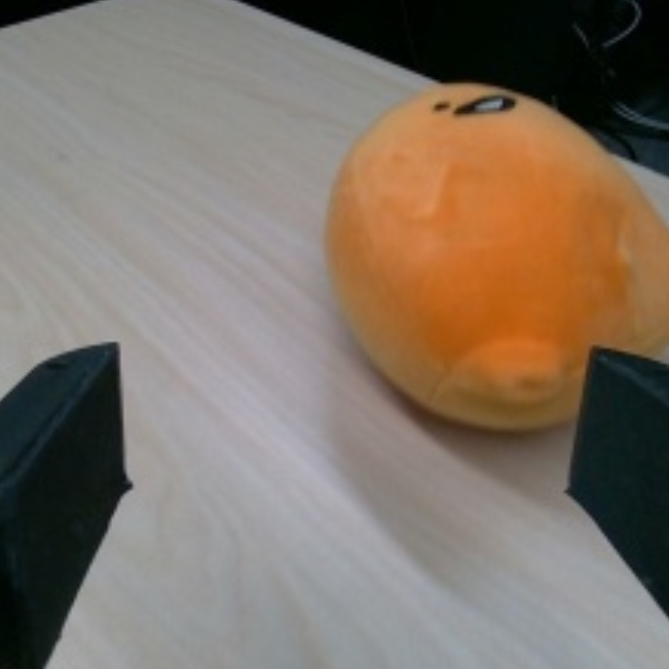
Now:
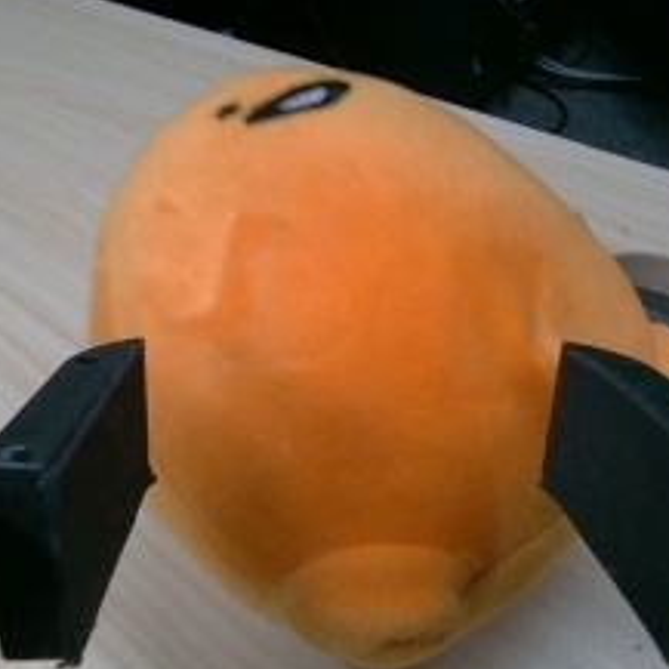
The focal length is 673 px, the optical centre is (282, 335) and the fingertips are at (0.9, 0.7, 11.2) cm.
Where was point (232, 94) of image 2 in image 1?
[443, 96]
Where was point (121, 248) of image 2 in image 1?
[367, 179]
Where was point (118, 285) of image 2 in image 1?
[366, 199]
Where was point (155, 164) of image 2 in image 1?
[390, 132]
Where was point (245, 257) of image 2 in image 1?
[455, 188]
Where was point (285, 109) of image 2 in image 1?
[478, 109]
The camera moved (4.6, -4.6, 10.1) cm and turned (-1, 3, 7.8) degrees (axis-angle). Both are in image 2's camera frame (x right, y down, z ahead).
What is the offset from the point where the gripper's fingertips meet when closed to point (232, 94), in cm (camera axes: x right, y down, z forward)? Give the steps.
Match in image 1: (443, 96)
Lens distortion: small
Corrected for the turn = (443, 96) rotated by (1, -3, -7.8) degrees = (373, 68)
Shift in x = 373 - 232 = 141 px
Pixels from centre = 373 - 282 = 91 px
Depth = (focal length * move right - pixels from centre * move ahead) / shift = (673 * 4.6 - 91 * 10.1) / 141 = (3095.8 - 919.1) / 141 = 2176.7 / 141 = 15.4 cm
Right of the camera = (x - centre x) * depth / focal length = (232 - 282) * 15.4 / 673 = -1.1 cm
Down from the camera = (y - centre y) * depth / focal length = (94 - 335) * 15.4 / 673 = -5.5 cm
Offset = (right, down, depth) - fingertips = (-1.1, -5.5, 15.4) - (0.9, 0.7, 11.2) = (-2.0, -6.2, 4.2) cm
Between the fingers? no
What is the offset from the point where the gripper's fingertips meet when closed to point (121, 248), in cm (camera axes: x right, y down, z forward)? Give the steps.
Match in image 1: (367, 179)
Lens distortion: small
Corrected for the turn = (367, 179) rotated by (1, -3, -7.8) degrees = (309, 160)
Shift in x = 309 - 121 = 188 px
Pixels from centre = 309 - 282 = 27 px
Depth = (focal length * move right - pixels from centre * move ahead) / shift = (673 * 4.6 - 27 * 10.1) / 188 = (3095.8 - 272.7) / 188 = 2823.1 / 188 = 15.0 cm
Right of the camera = (x - centre x) * depth / focal length = (121 - 282) * 15.0 / 673 = -3.6 cm
Down from the camera = (y - centre y) * depth / focal length = (248 - 335) * 15.0 / 673 = -1.9 cm
Offset = (right, down, depth) - fingertips = (-3.6, -1.9, 15.0) - (0.9, 0.7, 11.2) = (-4.5, -2.6, 3.8) cm
Between the fingers? no
